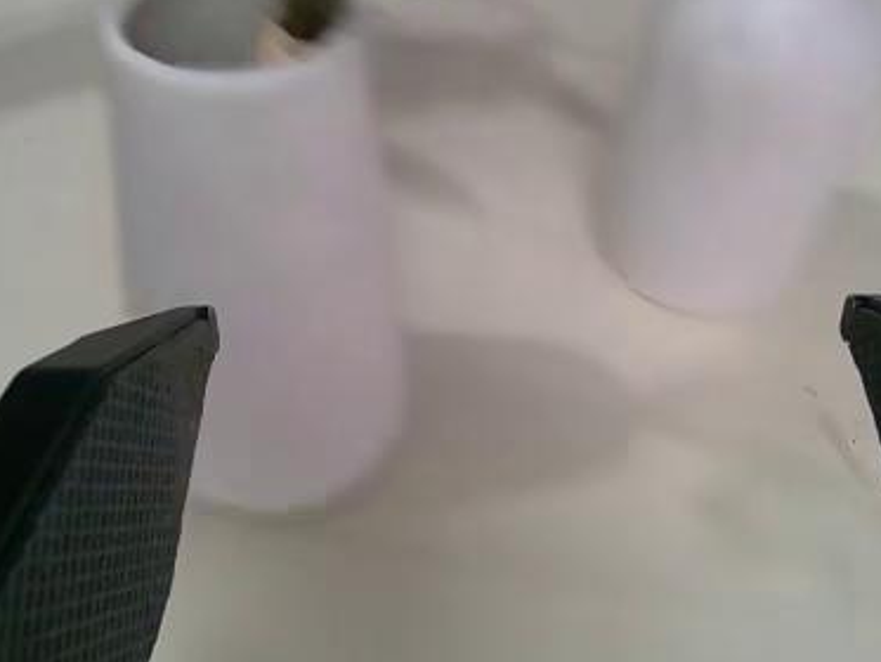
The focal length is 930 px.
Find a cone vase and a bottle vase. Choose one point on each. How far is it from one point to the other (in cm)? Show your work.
Cone vase: pixel (253, 228), depth ≈ 19.4 cm
Bottle vase: pixel (742, 135), depth ≈ 27.5 cm
Gap in the image plane ≈ 12.9 cm
Depth gap = 27.5 - 19.4 = 8.1 cm
Total distance = √(gap in the image plane² + depth gap²) = √(12.9² + 8.1²) = 15.2 cm
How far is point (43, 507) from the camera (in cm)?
6.2
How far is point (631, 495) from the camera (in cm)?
26.3
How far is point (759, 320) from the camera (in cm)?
31.9
